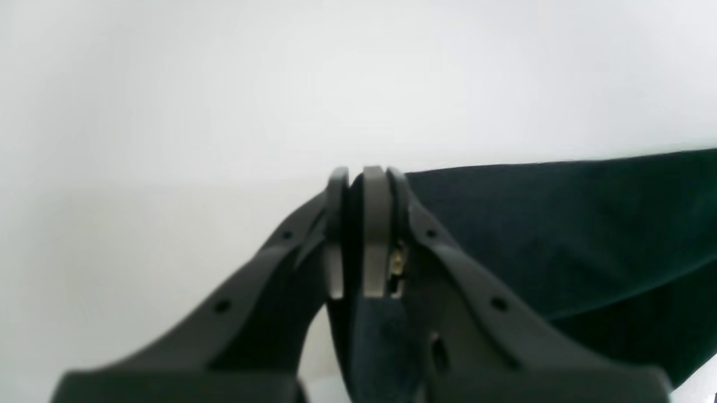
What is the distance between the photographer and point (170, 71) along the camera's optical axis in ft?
0.534

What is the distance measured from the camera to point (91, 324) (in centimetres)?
15.1

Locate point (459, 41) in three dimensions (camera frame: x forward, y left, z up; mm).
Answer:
(191, -60, 103)

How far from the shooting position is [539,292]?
18.6 centimetres

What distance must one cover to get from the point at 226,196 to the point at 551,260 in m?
0.196

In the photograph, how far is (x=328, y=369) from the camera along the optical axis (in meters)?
0.169

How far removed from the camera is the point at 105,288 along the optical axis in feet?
0.502

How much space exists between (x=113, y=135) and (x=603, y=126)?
29.6 cm

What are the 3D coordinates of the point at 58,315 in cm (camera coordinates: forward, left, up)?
(14.9, 15.3, -5.5)

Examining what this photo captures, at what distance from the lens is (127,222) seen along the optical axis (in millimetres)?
156

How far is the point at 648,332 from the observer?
191 mm

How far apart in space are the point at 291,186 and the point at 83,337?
0.128 metres

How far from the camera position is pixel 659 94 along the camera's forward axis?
214 millimetres

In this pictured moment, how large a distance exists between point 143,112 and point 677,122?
347 mm

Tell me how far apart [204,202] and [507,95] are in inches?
7.61

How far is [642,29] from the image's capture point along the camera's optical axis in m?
0.216

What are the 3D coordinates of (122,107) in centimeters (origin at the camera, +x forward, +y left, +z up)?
(15.8, 12.7, 5.1)

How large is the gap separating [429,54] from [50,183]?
0.715ft
